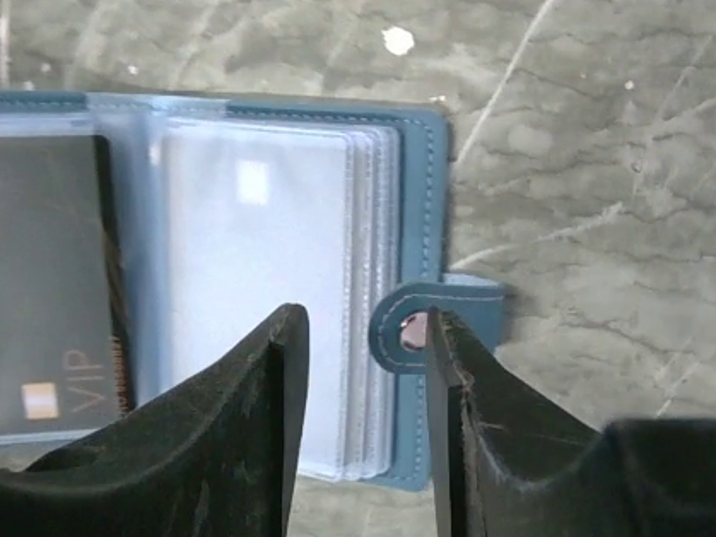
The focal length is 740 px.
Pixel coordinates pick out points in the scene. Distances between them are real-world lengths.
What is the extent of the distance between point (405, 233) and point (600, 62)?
62 millimetres

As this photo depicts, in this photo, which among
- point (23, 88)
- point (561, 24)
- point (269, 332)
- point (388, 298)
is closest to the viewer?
point (269, 332)

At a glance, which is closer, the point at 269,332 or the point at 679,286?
the point at 269,332

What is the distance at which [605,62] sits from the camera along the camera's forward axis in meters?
0.163

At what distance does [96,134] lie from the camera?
0.646 feet

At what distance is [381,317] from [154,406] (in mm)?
96

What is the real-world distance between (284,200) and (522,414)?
0.362 ft

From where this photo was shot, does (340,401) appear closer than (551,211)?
No

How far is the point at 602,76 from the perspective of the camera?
164 mm

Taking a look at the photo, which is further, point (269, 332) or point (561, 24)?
point (561, 24)

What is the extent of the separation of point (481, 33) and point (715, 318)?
8.7 cm

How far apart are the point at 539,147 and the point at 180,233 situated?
0.097 meters

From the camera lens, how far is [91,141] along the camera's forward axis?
0.196 m

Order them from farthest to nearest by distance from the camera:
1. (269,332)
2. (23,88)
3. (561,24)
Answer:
(23,88), (561,24), (269,332)

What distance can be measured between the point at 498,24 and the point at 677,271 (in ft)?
0.234

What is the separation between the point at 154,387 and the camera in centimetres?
22.0

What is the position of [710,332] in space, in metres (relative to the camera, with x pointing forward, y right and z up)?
(0.172, 0.083, -0.015)

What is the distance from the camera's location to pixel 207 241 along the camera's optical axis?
0.200 metres

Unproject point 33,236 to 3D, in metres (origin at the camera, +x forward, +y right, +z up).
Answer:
(0.202, -0.086, 0.009)

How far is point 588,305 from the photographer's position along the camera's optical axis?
0.589 ft

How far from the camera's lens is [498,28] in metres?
0.169

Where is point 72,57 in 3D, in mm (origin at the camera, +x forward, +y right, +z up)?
(209, -80, 59)

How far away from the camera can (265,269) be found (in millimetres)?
197
